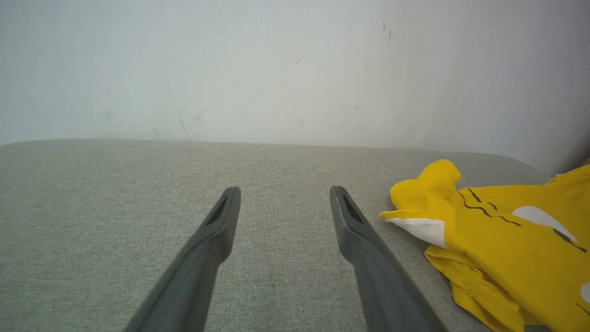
Q: Need depth of the spot at pixel column 178, row 35 from the camera. I need it in mm. Return JSON.
A: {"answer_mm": 406}
Q: Distance of the spot at pixel column 506, row 166 from the lens in mm? Return JSON.
A: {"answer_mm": 451}
Q: Based on this photo, what's the distance between the spot at pixel column 44, row 146 and the spot at pixel column 100, row 137 in mm? Return JSON.
A: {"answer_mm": 179}
